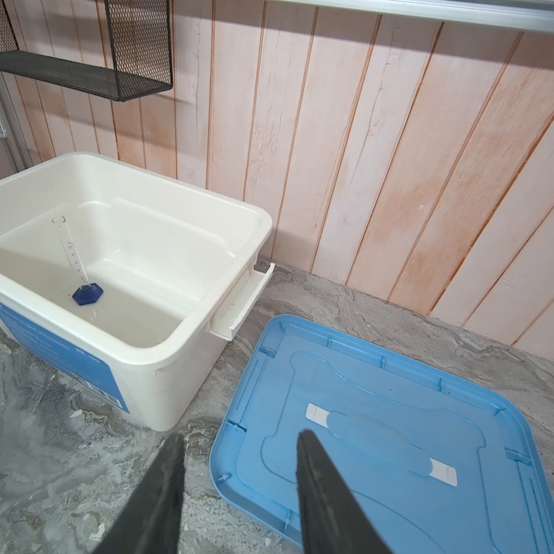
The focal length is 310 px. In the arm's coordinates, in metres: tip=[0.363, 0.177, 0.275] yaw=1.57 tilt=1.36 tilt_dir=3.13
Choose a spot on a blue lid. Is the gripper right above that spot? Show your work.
Blue lid: pixel (429, 443)
Going straight down, the gripper lands: below the image
Error right in the image ~ 0.239 m
Error up in the image ~ 0.116 m
Image right, in the arm's axes = (cos(yaw), sin(yaw)) = (cos(1.57), sin(1.57)) = (0.001, 1.000)
Image up, in the arm's axes = (-sin(yaw), cos(yaw)) = (-1.000, 0.001)
Move = error right * image right + error up * image up = 0.239 * (0.001, 1.000) + 0.116 * (-1.000, 0.001) = (-0.116, 0.239) m
Target = tip + move = (0.363, 0.177) + (-0.116, 0.239) = (0.247, 0.416) m
Distance to move = sqrt((-0.116)**2 + 0.239**2) = 0.266 m
Lined up (within 0.02 m)? 0.266 >= 0.02, so no
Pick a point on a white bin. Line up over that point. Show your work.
White bin: pixel (170, 241)
Going straight down, the gripper lands: below the image
Error right in the image ~ -0.086 m
Error up in the image ~ 0.342 m
Image right, in the arm's axes = (cos(yaw), sin(yaw)) = (cos(1.57), sin(1.57)) = (0.001, 1.000)
Image up, in the arm's axes = (-sin(yaw), cos(yaw)) = (-1.000, 0.001)
Move = error right * image right + error up * image up = -0.086 * (0.001, 1.000) + 0.342 * (-1.000, 0.001) = (-0.342, -0.086) m
Target = tip + move = (0.363, 0.177) + (-0.342, -0.086) = (0.021, 0.091) m
Distance to move = sqrt((-0.342)**2 + (-0.086)**2) = 0.353 m
Lined up to begin with (within 0.02 m)? 0.353 >= 0.02, so no
